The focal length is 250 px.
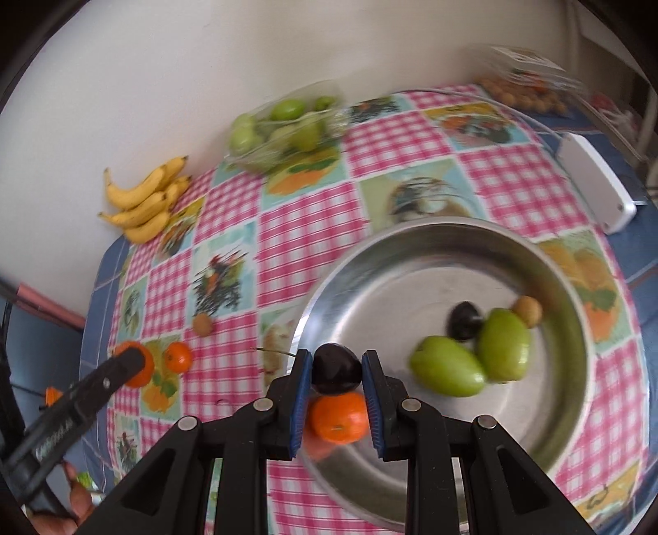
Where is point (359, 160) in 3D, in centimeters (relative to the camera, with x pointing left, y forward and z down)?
(-3.2, 27.7, -15.7)

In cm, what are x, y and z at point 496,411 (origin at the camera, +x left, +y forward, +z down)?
(-12.2, 14.5, 9.1)

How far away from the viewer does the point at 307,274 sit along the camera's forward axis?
24.5 centimetres

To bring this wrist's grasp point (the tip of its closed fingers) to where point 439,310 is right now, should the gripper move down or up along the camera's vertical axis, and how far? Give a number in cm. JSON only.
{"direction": "up", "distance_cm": 2.0}

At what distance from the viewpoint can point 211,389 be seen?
0.24 m

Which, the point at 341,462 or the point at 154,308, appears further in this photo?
the point at 154,308

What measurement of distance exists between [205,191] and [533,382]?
0.53 meters

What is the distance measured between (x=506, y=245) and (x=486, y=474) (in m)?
0.17

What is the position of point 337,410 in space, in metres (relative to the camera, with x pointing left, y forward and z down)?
(-0.002, 0.157, 0.081)

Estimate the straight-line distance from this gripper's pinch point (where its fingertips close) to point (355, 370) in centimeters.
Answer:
1.4

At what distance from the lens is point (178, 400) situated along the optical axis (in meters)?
0.25

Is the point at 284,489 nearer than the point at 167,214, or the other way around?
the point at 284,489

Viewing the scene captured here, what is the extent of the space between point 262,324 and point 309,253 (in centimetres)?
8.5

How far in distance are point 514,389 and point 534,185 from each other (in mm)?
207

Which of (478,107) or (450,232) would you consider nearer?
(450,232)

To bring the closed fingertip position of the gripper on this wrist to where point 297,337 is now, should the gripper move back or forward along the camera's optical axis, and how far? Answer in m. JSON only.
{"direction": "forward", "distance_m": 0.060}

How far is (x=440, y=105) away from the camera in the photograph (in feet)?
0.92

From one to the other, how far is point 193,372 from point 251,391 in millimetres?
94

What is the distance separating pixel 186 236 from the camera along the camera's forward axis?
0.35m

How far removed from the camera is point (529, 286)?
0.517 feet

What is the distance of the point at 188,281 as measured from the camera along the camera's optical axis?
312mm

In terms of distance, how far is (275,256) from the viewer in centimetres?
26.9

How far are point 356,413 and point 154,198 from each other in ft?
1.52

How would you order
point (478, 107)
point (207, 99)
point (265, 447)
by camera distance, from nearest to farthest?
point (265, 447), point (478, 107), point (207, 99)

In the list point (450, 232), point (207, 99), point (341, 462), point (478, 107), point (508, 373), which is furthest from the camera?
point (207, 99)

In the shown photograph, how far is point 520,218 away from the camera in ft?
0.61

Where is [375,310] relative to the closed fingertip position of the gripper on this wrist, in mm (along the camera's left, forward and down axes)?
(-33, 78, -20)
